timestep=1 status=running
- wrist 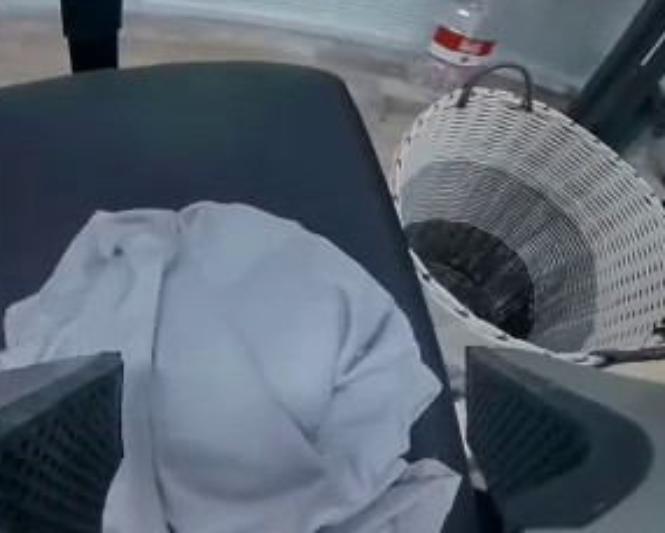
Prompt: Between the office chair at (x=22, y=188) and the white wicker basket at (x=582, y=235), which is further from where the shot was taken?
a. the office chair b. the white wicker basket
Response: b.

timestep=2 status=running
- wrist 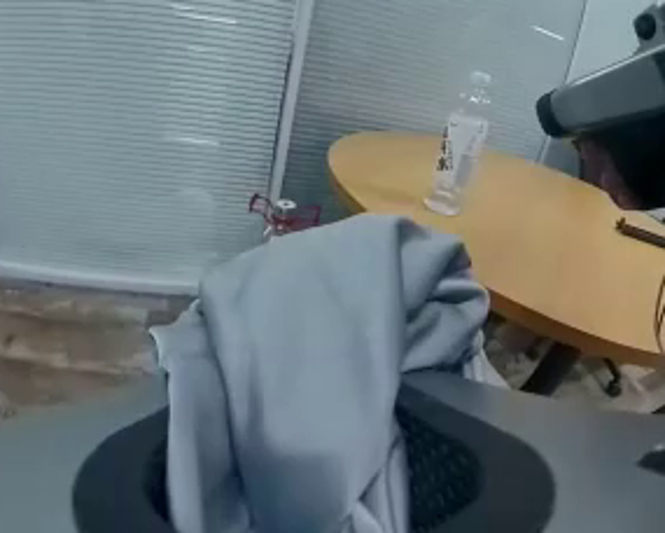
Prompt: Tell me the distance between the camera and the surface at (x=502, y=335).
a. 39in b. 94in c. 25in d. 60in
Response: d.

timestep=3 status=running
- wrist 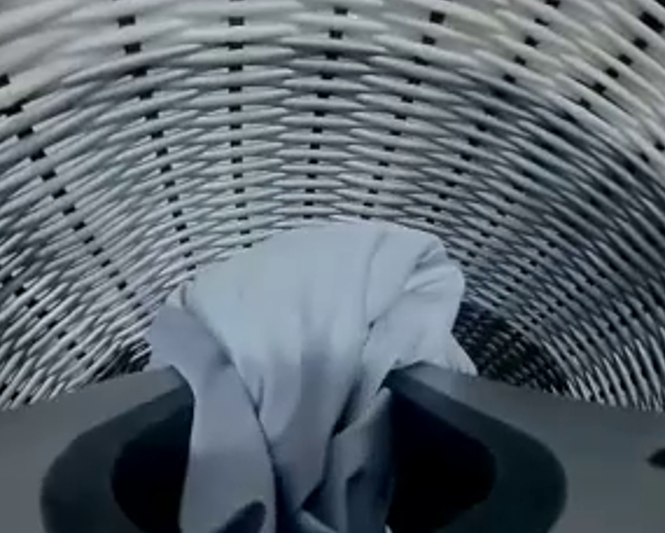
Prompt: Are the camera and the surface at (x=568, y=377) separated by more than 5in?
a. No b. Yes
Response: b.

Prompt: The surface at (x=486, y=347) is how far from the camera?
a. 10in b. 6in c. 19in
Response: a.

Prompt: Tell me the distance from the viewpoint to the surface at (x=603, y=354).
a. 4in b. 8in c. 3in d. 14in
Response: b.

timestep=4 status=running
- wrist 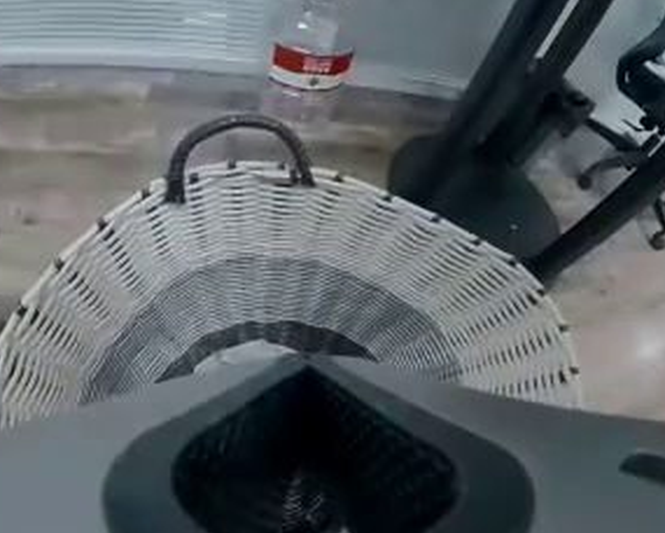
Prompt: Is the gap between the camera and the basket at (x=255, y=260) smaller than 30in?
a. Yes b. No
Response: a.

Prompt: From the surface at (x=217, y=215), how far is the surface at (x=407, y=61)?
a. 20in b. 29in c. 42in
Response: c.

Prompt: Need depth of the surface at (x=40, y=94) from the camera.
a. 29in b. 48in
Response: a.

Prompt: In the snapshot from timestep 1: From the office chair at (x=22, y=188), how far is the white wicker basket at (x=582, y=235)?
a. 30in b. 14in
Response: a.

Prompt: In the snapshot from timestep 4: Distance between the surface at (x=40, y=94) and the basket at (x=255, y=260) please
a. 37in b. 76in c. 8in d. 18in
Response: a.

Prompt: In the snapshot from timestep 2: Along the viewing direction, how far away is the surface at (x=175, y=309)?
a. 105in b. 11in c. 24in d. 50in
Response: d.

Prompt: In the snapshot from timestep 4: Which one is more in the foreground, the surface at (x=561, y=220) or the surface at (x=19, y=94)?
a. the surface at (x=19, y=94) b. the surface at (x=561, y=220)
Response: a.

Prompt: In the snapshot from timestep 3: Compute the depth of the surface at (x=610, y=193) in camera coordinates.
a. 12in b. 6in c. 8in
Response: b.

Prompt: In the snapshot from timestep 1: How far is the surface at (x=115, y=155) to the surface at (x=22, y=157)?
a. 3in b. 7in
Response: a.

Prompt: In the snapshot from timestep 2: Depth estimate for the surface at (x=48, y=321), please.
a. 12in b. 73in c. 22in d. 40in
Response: d.

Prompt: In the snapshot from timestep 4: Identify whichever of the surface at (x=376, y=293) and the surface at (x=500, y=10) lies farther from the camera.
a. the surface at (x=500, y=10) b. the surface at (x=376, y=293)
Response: a.

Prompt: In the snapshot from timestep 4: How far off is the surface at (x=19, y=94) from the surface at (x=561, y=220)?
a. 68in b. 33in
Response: a.

